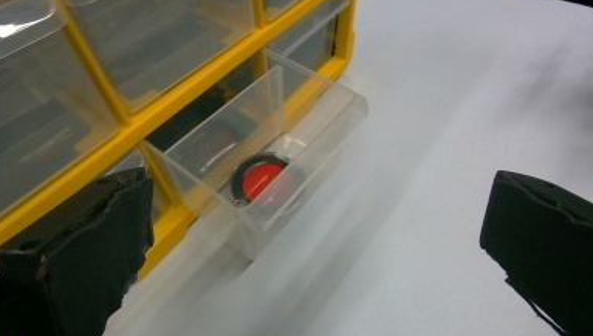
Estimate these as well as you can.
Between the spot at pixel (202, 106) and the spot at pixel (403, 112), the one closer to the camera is the spot at pixel (202, 106).
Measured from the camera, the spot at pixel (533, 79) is 39 centimetres away.
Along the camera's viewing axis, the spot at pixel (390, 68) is 41 centimetres out.
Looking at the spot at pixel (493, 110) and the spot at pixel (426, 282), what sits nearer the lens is the spot at pixel (426, 282).
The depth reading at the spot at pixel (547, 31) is 45 centimetres.
